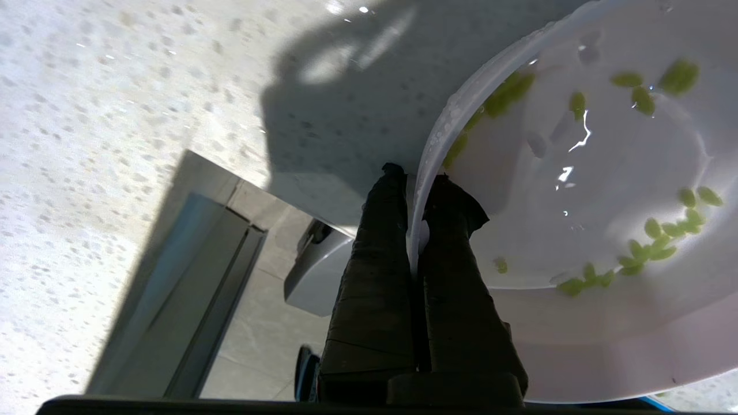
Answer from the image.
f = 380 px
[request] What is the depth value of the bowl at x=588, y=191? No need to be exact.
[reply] The distance from the camera to the bowl at x=588, y=191 comes out to 5 inches.
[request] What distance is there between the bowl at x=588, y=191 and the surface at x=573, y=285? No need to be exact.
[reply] The Euclidean distance from the bowl at x=588, y=191 to the surface at x=573, y=285 measures 2 inches.
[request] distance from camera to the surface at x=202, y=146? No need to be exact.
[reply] The depth of the surface at x=202, y=146 is 5 inches.
